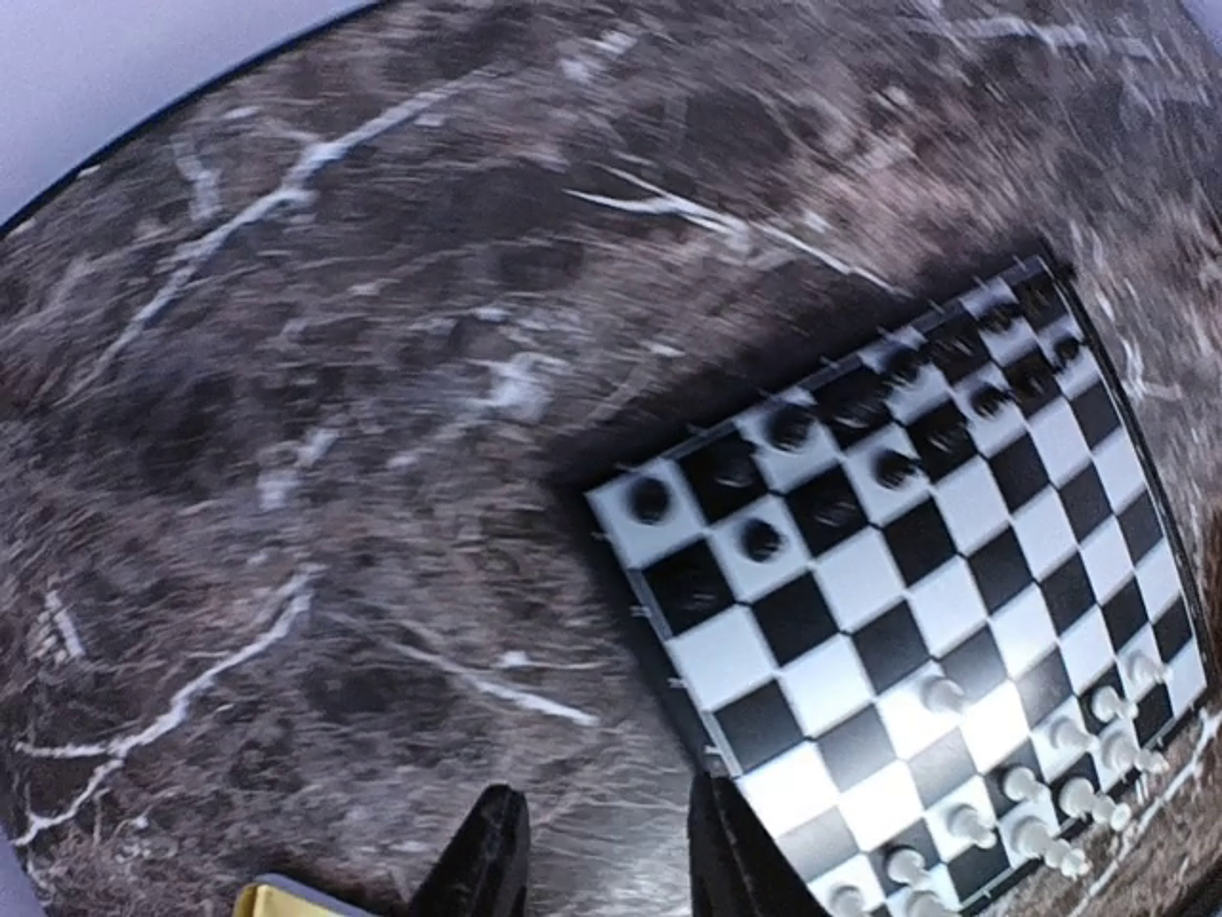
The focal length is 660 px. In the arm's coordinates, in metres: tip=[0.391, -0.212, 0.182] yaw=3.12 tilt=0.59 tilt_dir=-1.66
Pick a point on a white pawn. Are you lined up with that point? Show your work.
White pawn: pixel (1110, 705)
Where the gripper would land: (589, 663)
Offset right in the image: about 0.246 m
Offset up in the image: about -0.044 m
Image right, in the arm's axes = (cos(yaw), sin(yaw)) = (cos(3.12), sin(3.12)) = (-1.000, 0.022)
Image up, in the arm's axes = (-sin(yaw), cos(yaw)) = (-0.022, -1.000)
Move = offset right * image right + offset up * image up = 0.246 * (-1.000, 0.022) + (-0.044) * (-0.022, -1.000) = (-0.245, 0.049) m
Target = tip + move = (0.391, -0.212) + (-0.245, 0.049) = (0.146, -0.163) m
Distance to move = sqrt((-0.245)^2 + 0.049^2) = 0.250 m
Lined up (within 0.02 m)? 0.250 >= 0.02, so no
